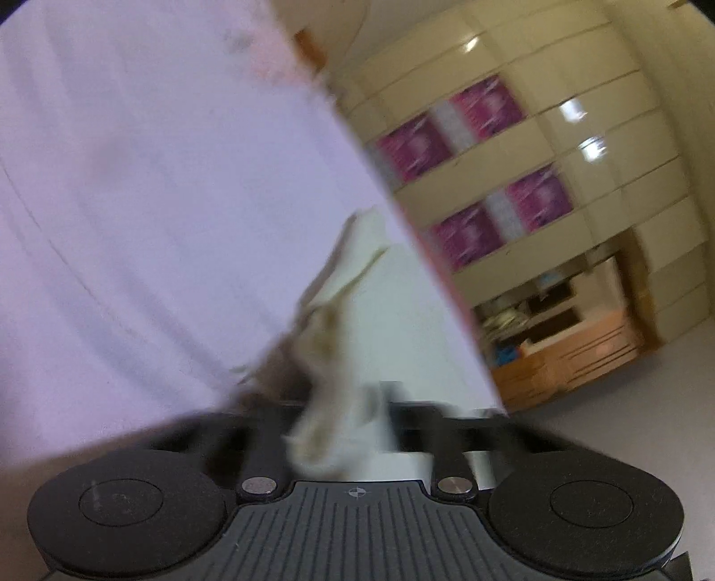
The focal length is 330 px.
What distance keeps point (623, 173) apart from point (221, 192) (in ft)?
9.20

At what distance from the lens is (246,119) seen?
200 mm

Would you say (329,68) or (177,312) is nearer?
(177,312)

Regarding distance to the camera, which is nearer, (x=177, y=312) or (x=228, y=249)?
(x=177, y=312)

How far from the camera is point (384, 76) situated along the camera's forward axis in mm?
1983

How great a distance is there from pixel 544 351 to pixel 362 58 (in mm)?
3343

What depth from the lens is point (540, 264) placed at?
92.05 inches

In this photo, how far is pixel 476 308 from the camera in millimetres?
2948

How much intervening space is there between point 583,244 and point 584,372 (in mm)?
1193

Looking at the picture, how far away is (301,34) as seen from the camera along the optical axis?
1.21 meters

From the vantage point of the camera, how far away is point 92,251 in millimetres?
88

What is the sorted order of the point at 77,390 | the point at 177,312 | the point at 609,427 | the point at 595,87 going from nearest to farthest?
the point at 77,390 → the point at 177,312 → the point at 595,87 → the point at 609,427

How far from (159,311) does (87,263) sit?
0.03m

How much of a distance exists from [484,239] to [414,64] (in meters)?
1.41

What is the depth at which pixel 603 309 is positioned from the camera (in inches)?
192.18

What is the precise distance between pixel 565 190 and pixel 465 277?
106.9 cm

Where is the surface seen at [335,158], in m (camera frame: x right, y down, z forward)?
(-0.021, -0.144, 0.293)

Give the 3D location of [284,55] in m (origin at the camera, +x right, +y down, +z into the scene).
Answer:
(-0.080, -0.281, 0.283)

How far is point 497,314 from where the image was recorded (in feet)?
9.91

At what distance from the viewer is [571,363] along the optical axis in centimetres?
278.9

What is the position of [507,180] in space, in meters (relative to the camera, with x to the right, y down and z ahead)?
(1.081, -0.944, 2.125)

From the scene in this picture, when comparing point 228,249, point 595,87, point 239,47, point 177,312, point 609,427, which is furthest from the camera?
point 609,427

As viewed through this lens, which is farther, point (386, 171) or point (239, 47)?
point (386, 171)
